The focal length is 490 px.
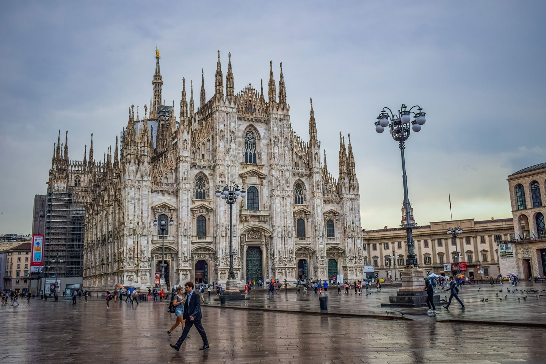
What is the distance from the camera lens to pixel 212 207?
173ft

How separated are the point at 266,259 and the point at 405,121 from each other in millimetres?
36514

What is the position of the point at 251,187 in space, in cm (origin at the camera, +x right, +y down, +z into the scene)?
(-237, 62, 5562)

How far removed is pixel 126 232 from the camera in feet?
157

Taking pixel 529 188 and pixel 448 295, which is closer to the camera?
pixel 448 295

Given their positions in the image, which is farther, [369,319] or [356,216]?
[356,216]

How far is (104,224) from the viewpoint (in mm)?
60938

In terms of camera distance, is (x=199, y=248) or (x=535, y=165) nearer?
(x=199, y=248)

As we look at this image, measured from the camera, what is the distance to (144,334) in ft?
48.0

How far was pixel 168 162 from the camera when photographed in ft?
172

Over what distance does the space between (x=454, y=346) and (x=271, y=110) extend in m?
48.5

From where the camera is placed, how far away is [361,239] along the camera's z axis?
5931 cm

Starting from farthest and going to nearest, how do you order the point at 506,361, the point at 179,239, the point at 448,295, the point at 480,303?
the point at 179,239, the point at 448,295, the point at 480,303, the point at 506,361

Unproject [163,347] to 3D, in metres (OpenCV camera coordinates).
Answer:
(-2.57, 3.90, 11.62)

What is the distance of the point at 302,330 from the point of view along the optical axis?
1416 cm

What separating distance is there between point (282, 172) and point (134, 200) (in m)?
16.8

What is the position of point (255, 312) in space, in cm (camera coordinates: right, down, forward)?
(-82, 618, 2339)

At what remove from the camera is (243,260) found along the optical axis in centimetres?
5359

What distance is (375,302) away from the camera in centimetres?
2667

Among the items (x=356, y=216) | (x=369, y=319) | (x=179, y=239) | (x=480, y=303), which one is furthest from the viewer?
(x=356, y=216)

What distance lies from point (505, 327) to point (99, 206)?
59.5 meters

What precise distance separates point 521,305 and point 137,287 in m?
36.0

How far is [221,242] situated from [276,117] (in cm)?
1596
